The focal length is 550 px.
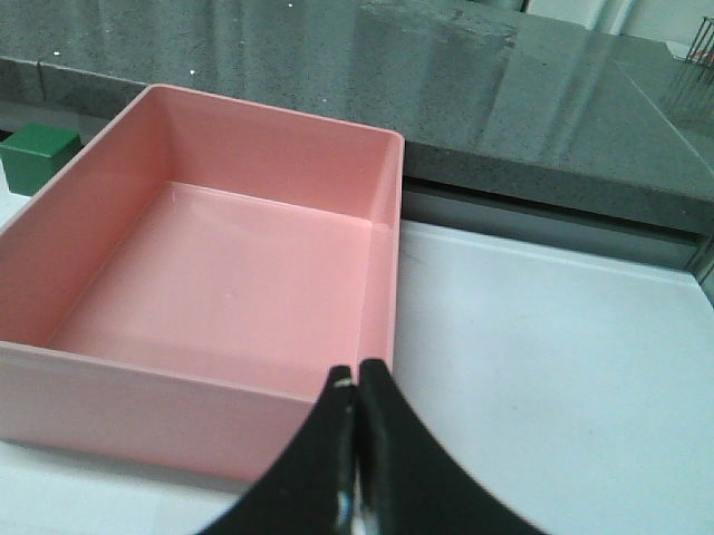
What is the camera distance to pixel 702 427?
44.2 centimetres

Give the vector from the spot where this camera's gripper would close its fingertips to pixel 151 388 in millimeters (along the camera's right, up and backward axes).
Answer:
(-104, -35, -161)

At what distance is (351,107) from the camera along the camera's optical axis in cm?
57.2

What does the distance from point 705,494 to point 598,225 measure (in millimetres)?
279

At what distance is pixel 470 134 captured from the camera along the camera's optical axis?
57.1 centimetres

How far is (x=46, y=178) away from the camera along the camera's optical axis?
505 mm

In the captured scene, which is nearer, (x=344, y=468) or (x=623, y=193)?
(x=344, y=468)

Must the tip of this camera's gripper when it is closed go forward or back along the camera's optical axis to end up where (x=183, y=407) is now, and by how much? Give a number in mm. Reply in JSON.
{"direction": "forward", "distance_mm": 169}

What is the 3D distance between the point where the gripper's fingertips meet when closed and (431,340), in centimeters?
35.5

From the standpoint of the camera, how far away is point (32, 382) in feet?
0.930

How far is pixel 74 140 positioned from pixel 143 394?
1.105 ft

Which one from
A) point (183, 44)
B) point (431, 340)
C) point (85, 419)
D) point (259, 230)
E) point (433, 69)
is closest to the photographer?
point (85, 419)

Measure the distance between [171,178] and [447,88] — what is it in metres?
0.338

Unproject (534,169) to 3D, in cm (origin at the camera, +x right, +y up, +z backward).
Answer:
(17.9, 8.3, -54.3)

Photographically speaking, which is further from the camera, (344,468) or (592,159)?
(592,159)

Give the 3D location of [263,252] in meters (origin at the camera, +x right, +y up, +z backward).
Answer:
(-0.082, 0.002, -0.505)

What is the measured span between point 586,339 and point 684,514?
159 millimetres

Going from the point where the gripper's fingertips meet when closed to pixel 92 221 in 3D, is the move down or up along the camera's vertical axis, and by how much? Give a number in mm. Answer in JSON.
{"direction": "up", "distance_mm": 58}

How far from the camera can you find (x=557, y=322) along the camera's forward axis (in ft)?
1.674

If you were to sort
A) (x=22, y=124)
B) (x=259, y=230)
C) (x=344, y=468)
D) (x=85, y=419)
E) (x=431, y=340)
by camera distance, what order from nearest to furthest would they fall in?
1. (x=344, y=468)
2. (x=85, y=419)
3. (x=431, y=340)
4. (x=259, y=230)
5. (x=22, y=124)

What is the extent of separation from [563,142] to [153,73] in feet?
1.418

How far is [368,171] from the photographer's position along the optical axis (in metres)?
0.542

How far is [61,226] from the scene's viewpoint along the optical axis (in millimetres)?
385

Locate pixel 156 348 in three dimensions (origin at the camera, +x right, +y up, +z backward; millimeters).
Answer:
(-143, -68, -400)

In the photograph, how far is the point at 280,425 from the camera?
288 millimetres

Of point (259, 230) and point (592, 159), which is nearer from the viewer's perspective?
point (259, 230)

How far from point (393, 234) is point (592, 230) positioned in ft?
0.975
